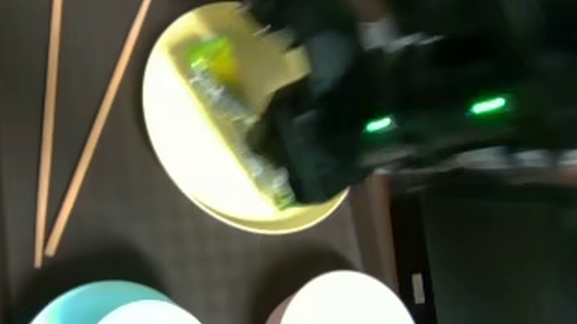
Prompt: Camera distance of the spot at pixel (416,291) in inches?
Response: 19.5 in

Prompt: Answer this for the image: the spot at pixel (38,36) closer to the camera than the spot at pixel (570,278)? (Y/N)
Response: Y

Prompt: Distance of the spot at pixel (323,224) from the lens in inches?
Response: 19.3 in

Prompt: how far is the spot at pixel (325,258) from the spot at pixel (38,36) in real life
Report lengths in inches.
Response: 10.8 in

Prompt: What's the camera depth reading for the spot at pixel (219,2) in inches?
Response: 19.7 in

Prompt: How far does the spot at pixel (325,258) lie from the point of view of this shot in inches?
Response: 19.0 in

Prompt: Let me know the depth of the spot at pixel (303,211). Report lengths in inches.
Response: 18.7 in

